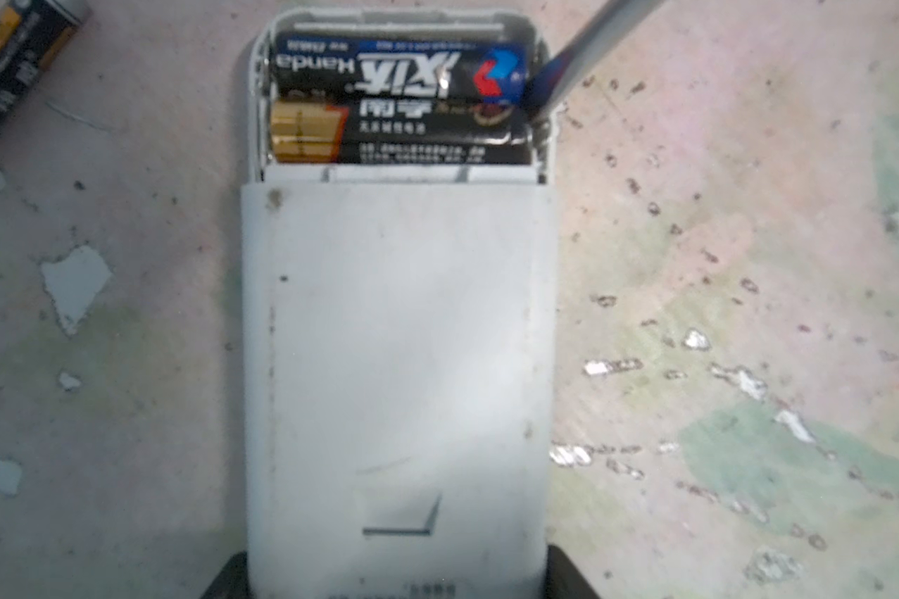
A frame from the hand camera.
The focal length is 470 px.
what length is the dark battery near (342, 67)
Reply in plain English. It's about 0.043 metres long.
